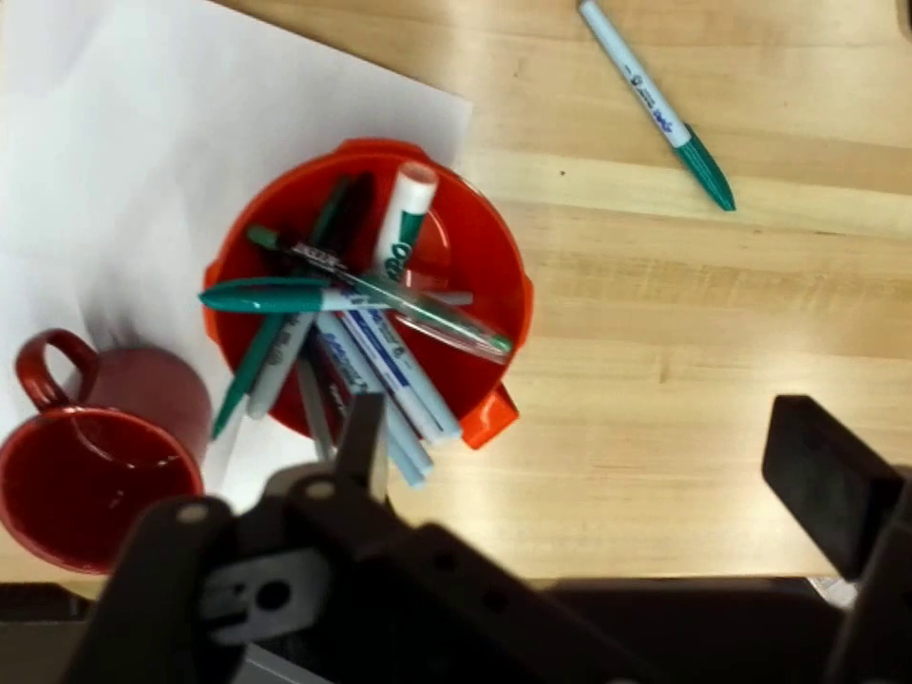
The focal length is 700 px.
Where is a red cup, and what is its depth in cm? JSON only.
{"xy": [101, 457], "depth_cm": 37.5}
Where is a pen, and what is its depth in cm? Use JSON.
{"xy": [679, 134], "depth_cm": 36.6}
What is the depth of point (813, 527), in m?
0.14
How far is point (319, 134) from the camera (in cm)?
34.8
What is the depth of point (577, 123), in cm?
36.6
